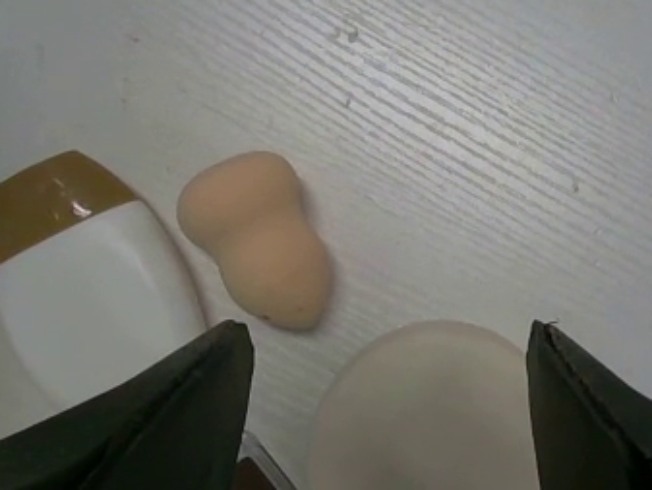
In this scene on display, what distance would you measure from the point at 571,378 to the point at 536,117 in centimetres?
15.5

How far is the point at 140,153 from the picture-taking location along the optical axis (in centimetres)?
26.9

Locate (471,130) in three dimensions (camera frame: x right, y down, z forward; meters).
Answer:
(0.049, -0.038, 0.251)

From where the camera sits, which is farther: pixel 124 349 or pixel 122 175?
pixel 122 175

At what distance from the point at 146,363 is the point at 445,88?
132mm

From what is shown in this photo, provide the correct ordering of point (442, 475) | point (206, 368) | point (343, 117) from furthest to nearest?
point (343, 117) → point (442, 475) → point (206, 368)

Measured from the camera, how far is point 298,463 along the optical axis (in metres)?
0.258

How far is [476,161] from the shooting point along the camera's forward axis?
0.822 ft

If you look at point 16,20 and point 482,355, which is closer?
point 482,355

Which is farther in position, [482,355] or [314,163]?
[314,163]

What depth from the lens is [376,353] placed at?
0.243 metres

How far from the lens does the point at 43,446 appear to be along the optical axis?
0.091 meters

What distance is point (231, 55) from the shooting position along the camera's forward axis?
26.5 centimetres

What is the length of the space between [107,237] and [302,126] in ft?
0.237

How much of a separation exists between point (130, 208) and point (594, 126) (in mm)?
153

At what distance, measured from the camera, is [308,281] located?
234 millimetres

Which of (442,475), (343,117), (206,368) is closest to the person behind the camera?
(206,368)

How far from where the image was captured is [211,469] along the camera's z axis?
127 millimetres

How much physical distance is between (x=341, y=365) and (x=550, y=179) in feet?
0.307

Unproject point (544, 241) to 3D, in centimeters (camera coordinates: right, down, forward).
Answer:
(7.3, -0.1, 24.6)

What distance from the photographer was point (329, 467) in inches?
9.59

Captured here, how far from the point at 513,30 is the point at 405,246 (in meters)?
0.081

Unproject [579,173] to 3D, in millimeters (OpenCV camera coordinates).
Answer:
(84, -24, 245)
